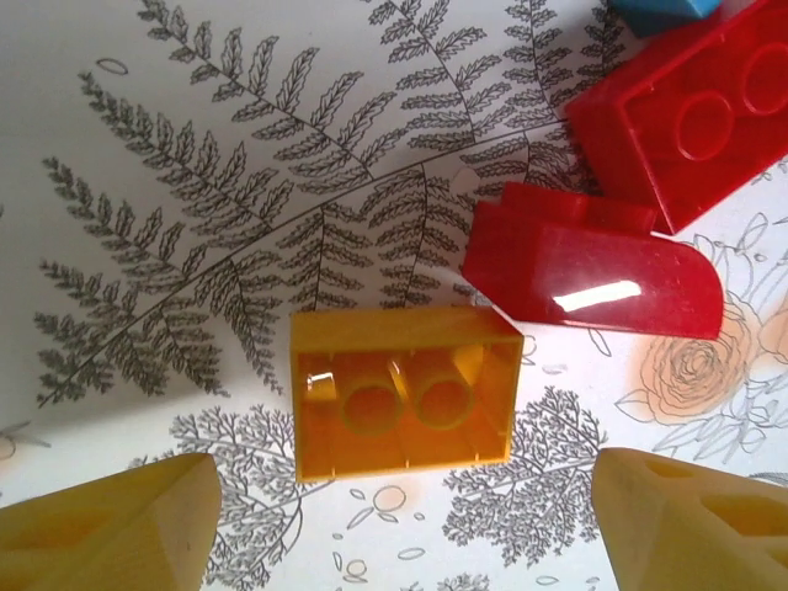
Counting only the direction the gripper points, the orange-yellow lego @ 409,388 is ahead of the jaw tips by 1.4cm.
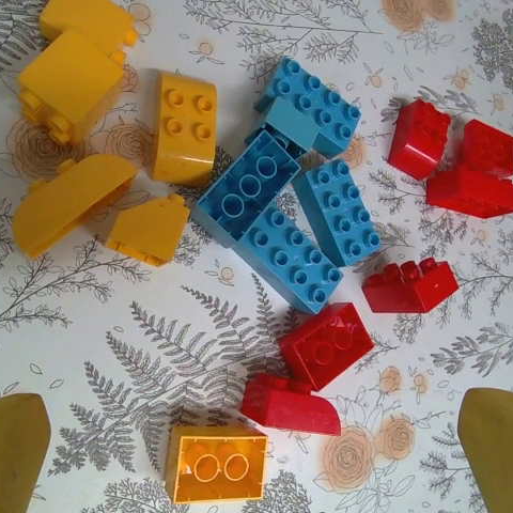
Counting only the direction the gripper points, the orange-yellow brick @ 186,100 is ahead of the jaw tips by 17.3cm.
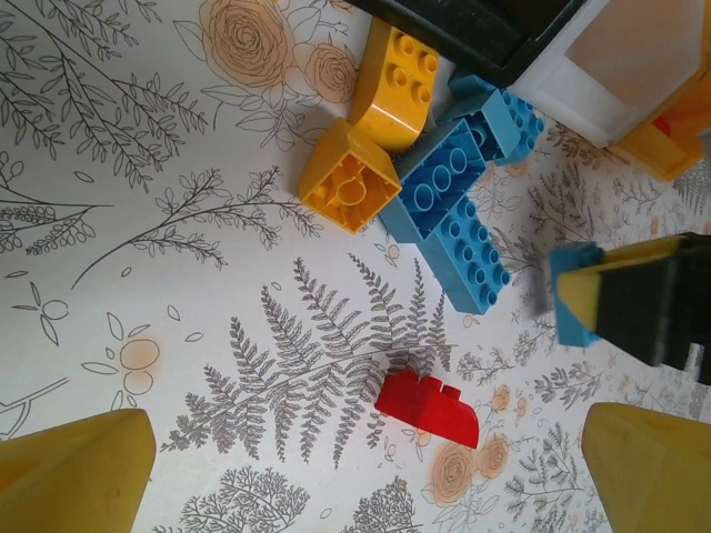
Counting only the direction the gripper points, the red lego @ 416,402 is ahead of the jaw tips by 8.6cm.
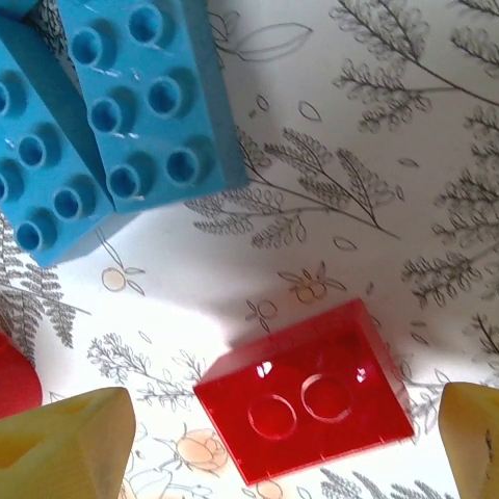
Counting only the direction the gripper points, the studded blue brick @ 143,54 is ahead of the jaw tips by 3.6cm.
